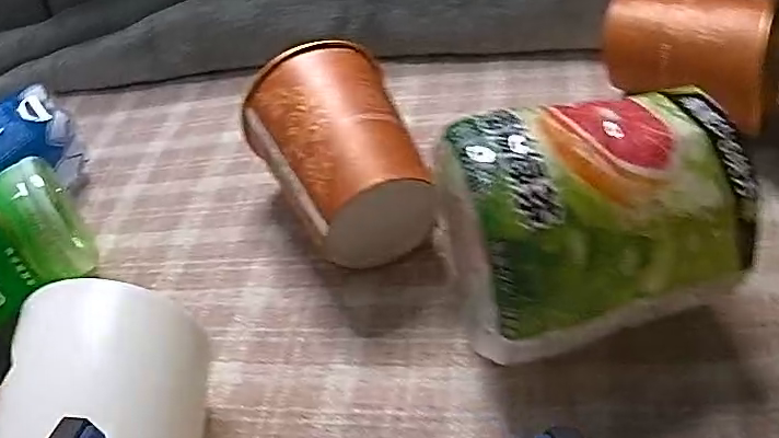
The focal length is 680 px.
[request] What's the overall length of the orange paper cup at <315, 115> (mm)? Roughly is fine. Reply in plain English.
[reply] It measures roughly 98 mm.
[request] What's the orange paper cup at <315, 115>'s width (mm)? Roughly is fine. Reply in plain English.
[reply] About 54 mm across.
[request] So how far away from us is the white cup at <108, 352> in this picture (mm)? Roughly is fine. Reply in plain English.
[reply] I'd say 197 mm.
